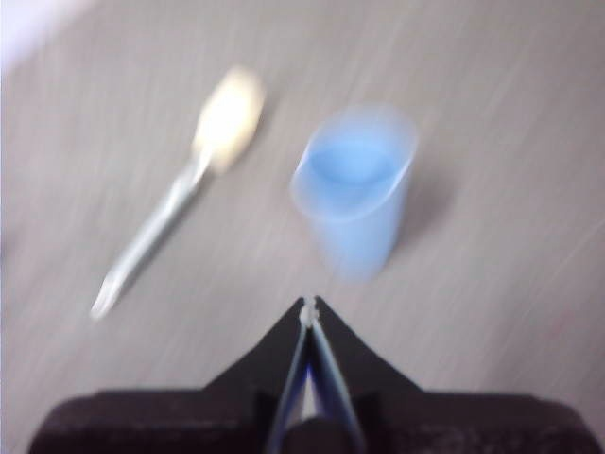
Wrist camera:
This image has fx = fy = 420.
**Question:** Out of the surface at (471, 259) and the surface at (153, 198), which is closer in?
**Answer:** surface at (471, 259)

**Question:** Out of the surface at (353, 14) and the surface at (319, 301), which is closer in?
**Answer:** surface at (319, 301)

**Question:** Out of the surface at (64, 106) and the surface at (559, 146), which is closer in?
**Answer:** surface at (559, 146)

**Question:** the depth at the surface at (318, 254), in cm? Just the number.
**Answer:** 41.8

**Question:** Estimate how far the surface at (353, 14) lies from the surface at (153, 198) in the physical scene. In cm, please. Just the number.
**Answer:** 45.2

**Question:** How far is the surface at (471, 259) located from the surface at (319, 301), in cm? Just the number.
**Answer:** 29.3

